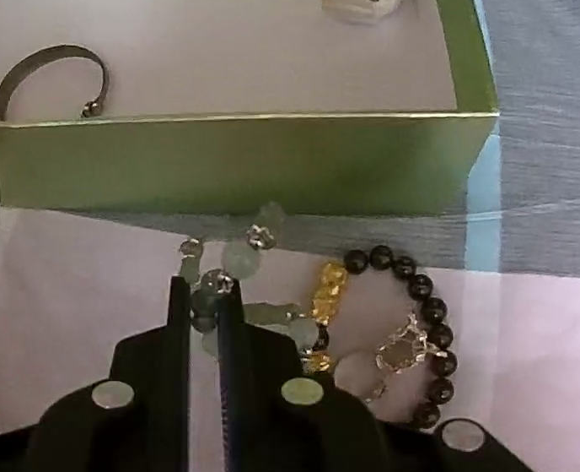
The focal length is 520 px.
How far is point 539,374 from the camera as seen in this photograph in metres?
0.175

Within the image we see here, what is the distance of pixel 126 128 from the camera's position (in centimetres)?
14.0

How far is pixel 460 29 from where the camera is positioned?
0.158 m

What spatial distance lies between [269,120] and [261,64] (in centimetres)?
9.9

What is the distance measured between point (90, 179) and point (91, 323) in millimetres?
57

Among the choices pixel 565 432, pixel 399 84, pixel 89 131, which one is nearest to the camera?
pixel 89 131

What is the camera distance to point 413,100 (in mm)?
211

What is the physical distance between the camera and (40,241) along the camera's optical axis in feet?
0.663

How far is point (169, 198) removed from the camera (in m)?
0.190

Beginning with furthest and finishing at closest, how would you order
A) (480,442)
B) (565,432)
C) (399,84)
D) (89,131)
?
(399,84)
(565,432)
(89,131)
(480,442)

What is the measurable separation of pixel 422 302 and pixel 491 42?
12.7 cm

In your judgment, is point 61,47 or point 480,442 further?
point 61,47

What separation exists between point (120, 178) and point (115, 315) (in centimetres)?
5.4

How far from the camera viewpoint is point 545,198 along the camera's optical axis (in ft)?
0.644

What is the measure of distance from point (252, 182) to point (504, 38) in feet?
0.484

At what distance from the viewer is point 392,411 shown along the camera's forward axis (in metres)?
0.175

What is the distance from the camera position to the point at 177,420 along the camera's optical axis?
78 mm

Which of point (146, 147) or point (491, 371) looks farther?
point (491, 371)

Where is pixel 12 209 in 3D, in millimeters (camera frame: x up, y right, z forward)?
(9, -123, 207)

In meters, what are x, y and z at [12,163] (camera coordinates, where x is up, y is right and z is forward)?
(0.024, -0.098, 0.164)

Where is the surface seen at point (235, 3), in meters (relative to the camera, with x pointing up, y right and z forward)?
(0.113, -0.025, 0.236)

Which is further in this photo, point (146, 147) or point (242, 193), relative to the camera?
point (242, 193)

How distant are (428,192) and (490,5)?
0.121 m
